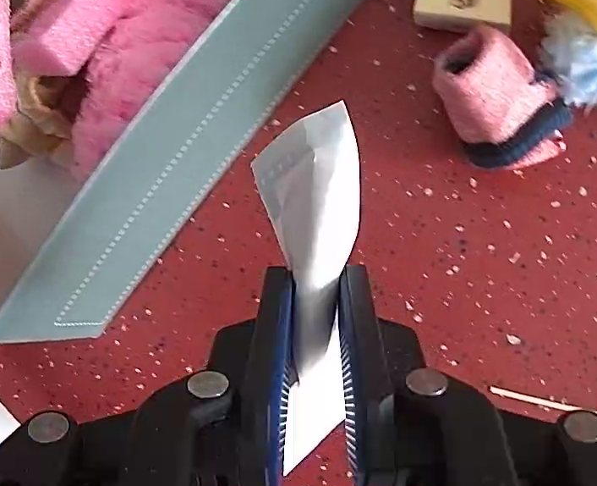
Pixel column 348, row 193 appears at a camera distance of 11.9 cm.
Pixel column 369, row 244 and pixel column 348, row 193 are 15.2 cm apart.
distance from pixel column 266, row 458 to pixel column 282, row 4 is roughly 20.3 cm
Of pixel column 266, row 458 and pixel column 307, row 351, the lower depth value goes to pixel column 266, row 458.
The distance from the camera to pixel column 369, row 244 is 26.8 cm.
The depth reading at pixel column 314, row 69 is 28.5 cm.
